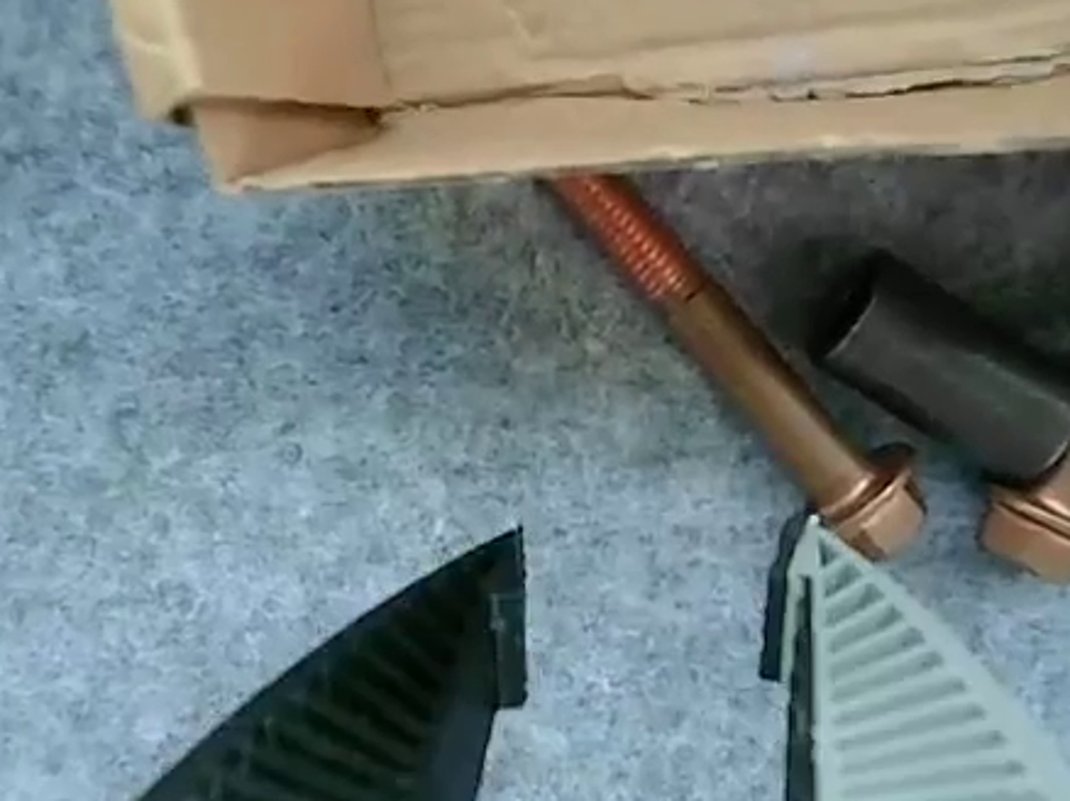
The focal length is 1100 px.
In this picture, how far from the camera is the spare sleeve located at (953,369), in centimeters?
About 14.1 centimeters from the camera.

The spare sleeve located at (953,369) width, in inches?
0.6 inches or so.

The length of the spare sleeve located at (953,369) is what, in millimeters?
36 millimeters end to end.

